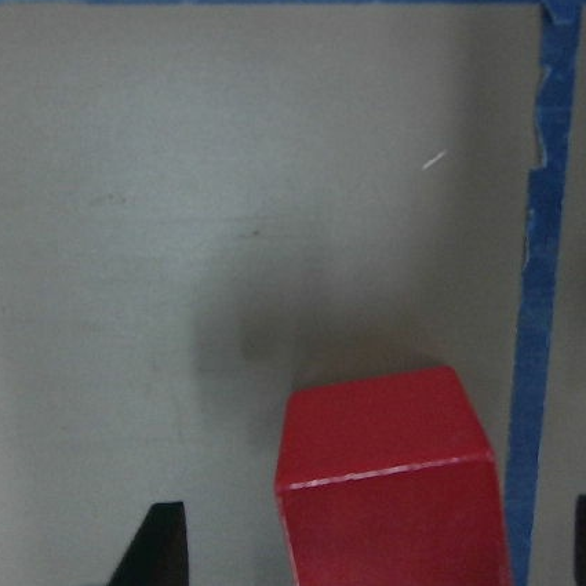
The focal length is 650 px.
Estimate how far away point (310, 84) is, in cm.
16.9
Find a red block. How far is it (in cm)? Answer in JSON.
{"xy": [388, 491], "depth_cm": 14.4}
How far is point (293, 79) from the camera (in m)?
0.169
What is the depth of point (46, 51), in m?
0.167
